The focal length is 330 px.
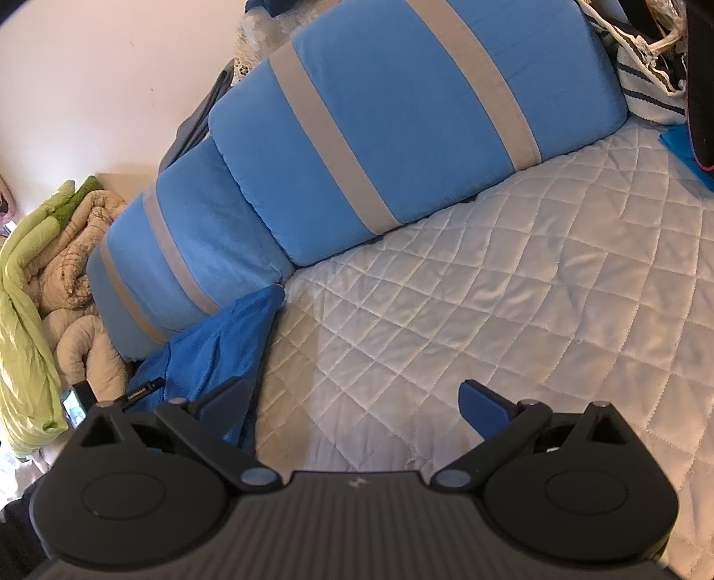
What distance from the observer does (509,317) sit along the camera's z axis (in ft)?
0.940

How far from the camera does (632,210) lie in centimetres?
23.9

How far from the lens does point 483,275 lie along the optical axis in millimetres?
332

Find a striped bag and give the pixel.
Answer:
[647, 85]

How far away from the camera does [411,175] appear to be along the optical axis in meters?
0.400

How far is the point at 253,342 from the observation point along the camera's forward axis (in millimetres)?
413

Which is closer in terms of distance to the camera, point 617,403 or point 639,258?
point 617,403

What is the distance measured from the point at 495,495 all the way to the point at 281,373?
0.404 metres

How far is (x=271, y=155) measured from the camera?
1.432ft

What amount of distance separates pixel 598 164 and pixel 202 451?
448 mm

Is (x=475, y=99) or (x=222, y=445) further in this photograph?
(x=475, y=99)

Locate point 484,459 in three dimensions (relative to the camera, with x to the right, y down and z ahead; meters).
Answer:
(0.027, 0.034, 0.062)

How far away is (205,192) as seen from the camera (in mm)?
488

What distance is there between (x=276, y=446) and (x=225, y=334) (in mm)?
171

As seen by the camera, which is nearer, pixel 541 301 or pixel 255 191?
pixel 541 301

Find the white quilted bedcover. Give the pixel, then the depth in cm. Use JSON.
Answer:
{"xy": [490, 290], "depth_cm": 31.7}

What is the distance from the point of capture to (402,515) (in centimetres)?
4.6

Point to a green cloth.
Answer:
[22, 303]

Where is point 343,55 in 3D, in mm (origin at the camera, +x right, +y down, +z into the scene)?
(-18, -313, 330)

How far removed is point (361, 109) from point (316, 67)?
0.291 feet
